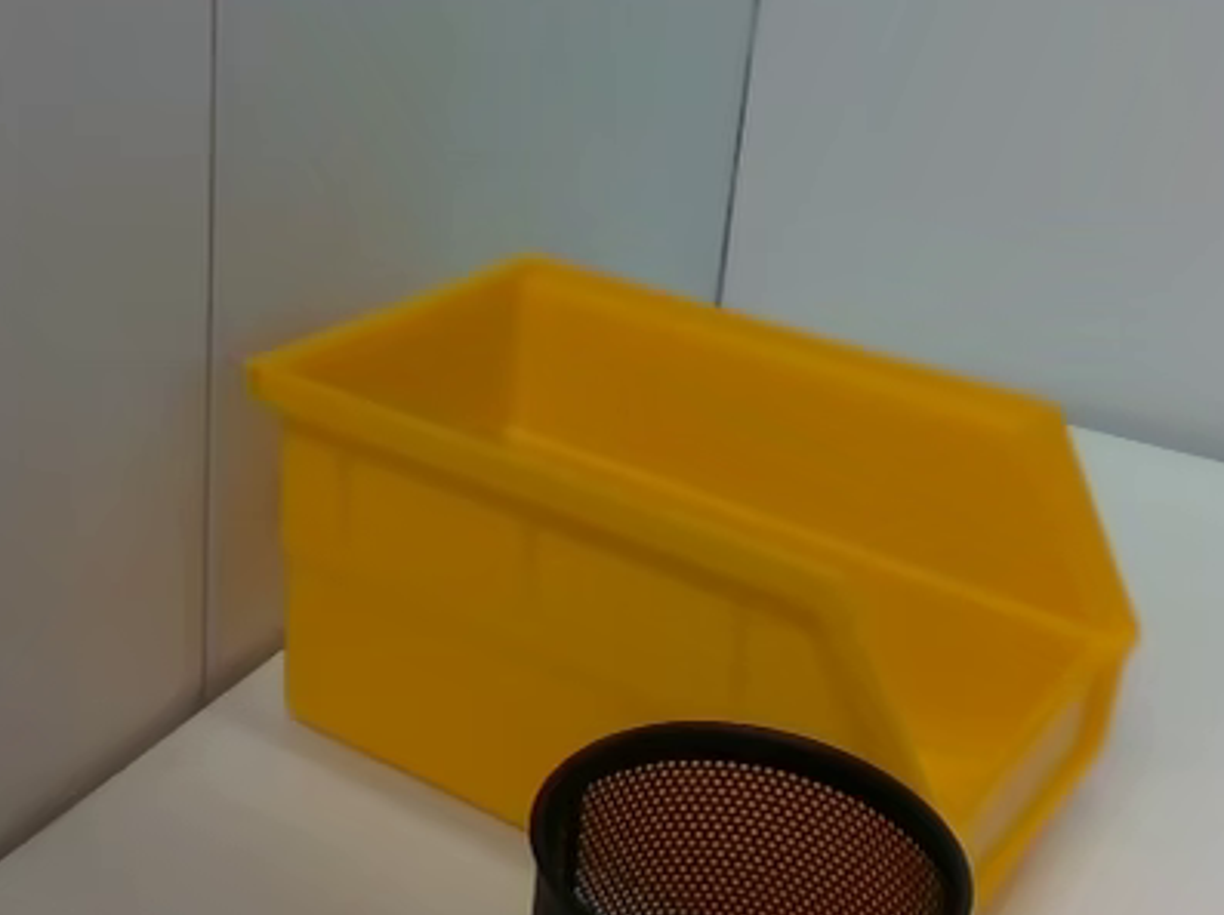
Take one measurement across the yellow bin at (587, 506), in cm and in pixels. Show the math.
True size ≈ 24.5 cm
Opposite edges: (284, 472), (1109, 705)
Apparent size = √((1109 − 284)² + (705 − 472)²) = 857 px
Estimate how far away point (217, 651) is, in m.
0.591
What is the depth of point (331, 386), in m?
0.542
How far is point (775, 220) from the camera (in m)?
0.894
